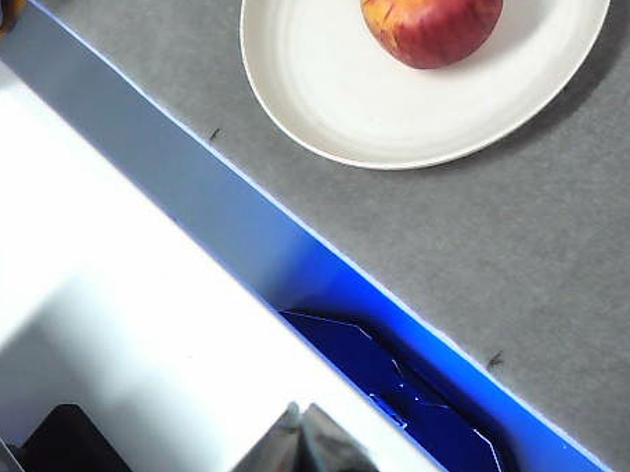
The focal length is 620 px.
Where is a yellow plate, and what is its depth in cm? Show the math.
Location: (334, 97)
Opposite edges: (247, 70), (576, 70)
Size in the image = 576 - 247 = 329 px
Physical size ≈ 18.1 cm
Depth = focal length * physical size / size in the image = 620 * 18.1 / 329 = 34.1 cm
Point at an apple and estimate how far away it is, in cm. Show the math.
Location: (431, 11)
Opposite edges: (364, 21), (497, 21)
Size in the image = 497 - 364 = 133 px
Physical size ≈ 6.7 cm
Depth = focal length * physical size / size in the image = 620 * 6.7 / 133 = 31.2 cm
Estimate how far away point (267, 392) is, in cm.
35.0
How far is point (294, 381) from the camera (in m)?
0.35
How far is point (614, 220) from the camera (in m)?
0.31
